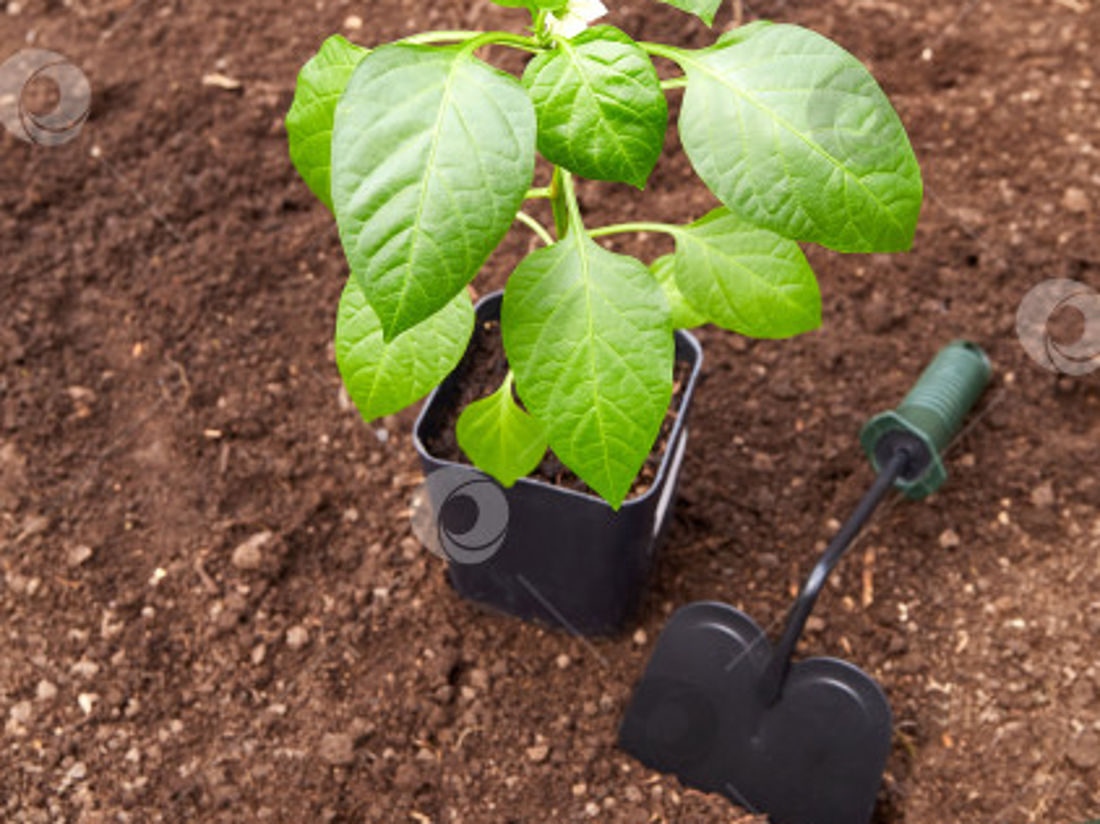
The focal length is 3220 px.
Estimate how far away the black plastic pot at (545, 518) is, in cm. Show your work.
Edges: (677, 334), (602, 637)
Real size ≈ 11.2 cm
Size in pixels = √((677 − 602)² + (637 − 334)²) = 312 px
Distance = focal length × real size ÷ size in pixels = 3220 × 11.2 ÷ 312 = 115.6 cm
